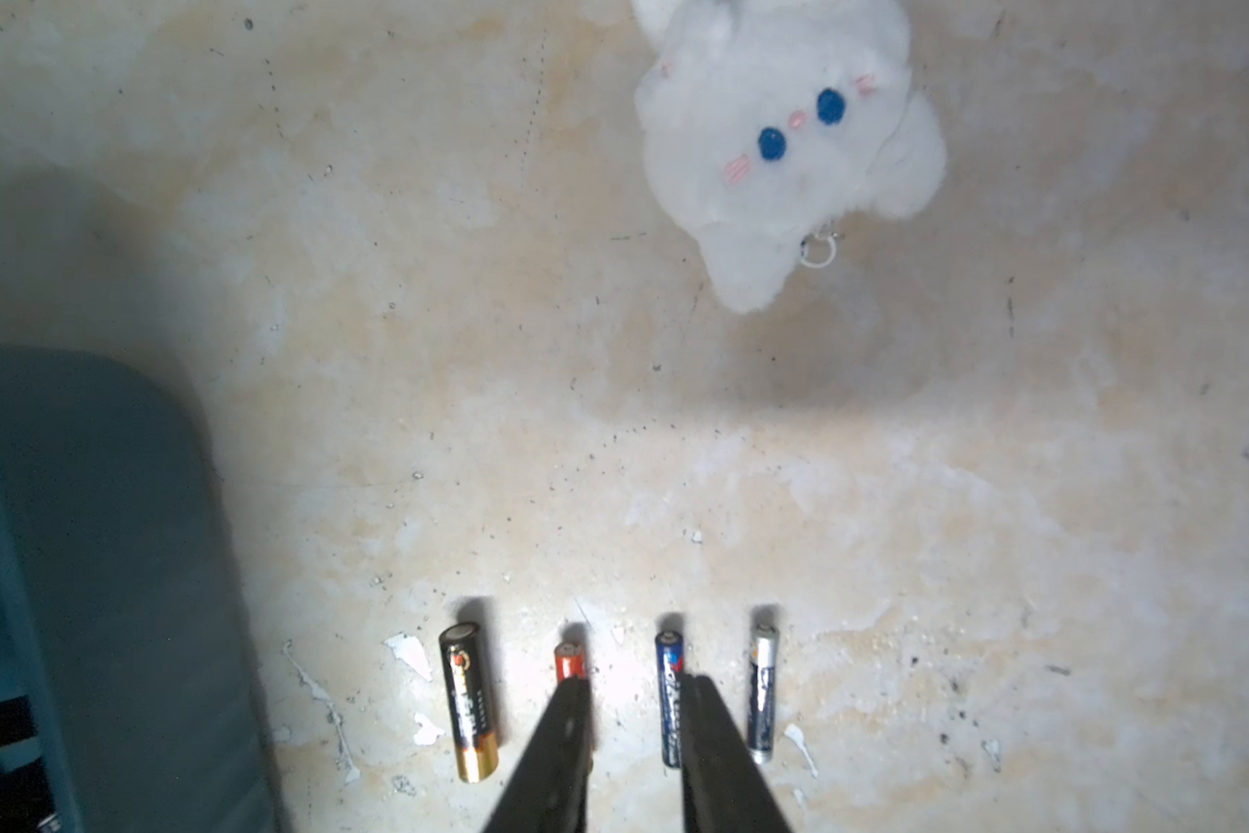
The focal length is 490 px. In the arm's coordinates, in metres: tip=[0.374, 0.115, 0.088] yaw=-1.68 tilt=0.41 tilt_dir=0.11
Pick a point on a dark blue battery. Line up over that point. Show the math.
Dark blue battery: pixel (668, 640)
Where the gripper would land: (644, 570)
Error right in the picture ≈ 0.008 m
Error up in the picture ≈ -0.020 m
Picture right, in the arm's axes = (cos(yaw), sin(yaw)) = (cos(-1.68), sin(-1.68)) = (-0.109, -0.994)
Picture up, in the arm's axes = (-sin(yaw), cos(yaw)) = (0.994, -0.109)
Move = error right · picture right + error up · picture up = 0.008 · (-0.109, -0.994) + (-0.020) · (0.994, -0.109) = (-0.021, -0.006) m
Goal = tip + move = (0.374, 0.115) + (-0.021, -0.006) = (0.353, 0.109) m
Distance to move = √((-0.021)² + (-0.006)²) = 0.022 m
Already lined up (within 0.02 m)? 0.022 ≥ 0.02, so no
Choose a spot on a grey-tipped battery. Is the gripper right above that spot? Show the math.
Grey-tipped battery: pixel (765, 634)
Where the gripper would land: (644, 570)
Error right in the picture ≈ 0.040 m
Error up in the picture ≈ -0.016 m
Picture right, in the arm's axes = (cos(yaw), sin(yaw)) = (cos(-1.68), sin(-1.68)) = (-0.109, -0.994)
Picture up, in the arm's axes = (-sin(yaw), cos(yaw)) = (0.994, -0.109)
Move = error right · picture right + error up · picture up = 0.040 · (-0.109, -0.994) + (-0.016) · (0.994, -0.109) = (-0.020, -0.038) m
Goal = tip + move = (0.374, 0.115) + (-0.020, -0.038) = (0.354, 0.077) m
Distance to move = √((-0.020)² + (-0.038)²) = 0.043 m
Lined up (within 0.02 m)? 0.043 ≥ 0.02, so no
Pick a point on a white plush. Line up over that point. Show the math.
White plush: pixel (750, 59)
Where the gripper would land: (644, 570)
Error right in the picture ≈ 0.025 m
Error up in the picture ≈ 0.131 m
Picture right, in the arm's axes = (cos(yaw), sin(yaw)) = (cos(-1.68), sin(-1.68)) = (-0.109, -0.994)
Picture up, in the arm's axes = (-sin(yaw), cos(yaw)) = (0.994, -0.109)
Move = error right · picture right + error up · picture up = 0.025 · (-0.109, -0.994) + 0.131 · (0.994, -0.109) = (0.127, -0.039) m
Goal = tip + move = (0.374, 0.115) + (0.127, -0.039) = (0.501, 0.076) m
Distance to move = √(0.127² + (-0.039)²) = 0.133 m
Already lined up (within 0.02 m)? 0.133 ≥ 0.02, so no
